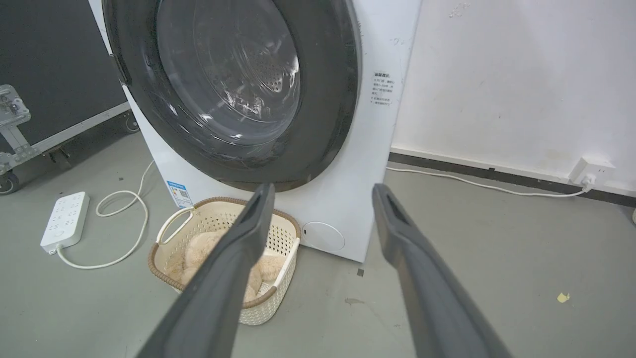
The distance between the lens and pixel x=528, y=136 is 31.7 inches.
Relative to the camera, pixel x=288, y=207 sits at a depth of 23.2 inches.
In the real scene, pixel x=579, y=140 and pixel x=332, y=270 are separated by 35.4 inches, point to point.
Pixel x=325, y=138 has a depth from the camera of 15.6 inches.
By my estimate, pixel x=148, y=112 is 20.5 inches from the camera.
